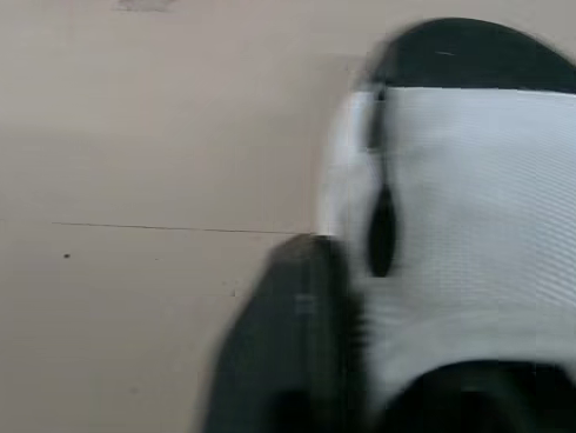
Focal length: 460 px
Find the real distance, not the image one, between the surface at (400, 253) and the surface at (563, 386). (Unit: centimeters) roughly 2.8 centimeters
What is the depth value of the surface at (436, 262), in centimeters? roughly 6.8 centimeters
Tell me the distance between the camera and the surface at (508, 217). (Unit: centimeters) roughly 6.9 centimeters
As seen in the photo, which lies farther from the camera: the surface at (98, 233) or the surface at (544, 251)? the surface at (98, 233)
Distance between the surface at (98, 233) and the surface at (508, 217) please
(Unit: centimeters) roughly 9.2 centimeters
What depth would a depth sensor at the camera report for the surface at (400, 253), in centimeters? roughly 7.1 centimeters
Is the separation between the surface at (511, 160) and the camera under 10 centimeters? (Y/N) Y
What's the range from the camera to the surface at (563, 386), in centimeters? roughly 5.9 centimeters
